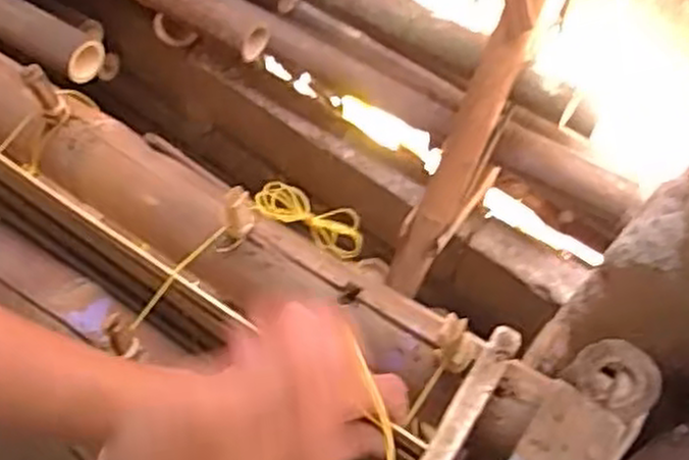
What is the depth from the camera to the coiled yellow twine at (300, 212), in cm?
70.4
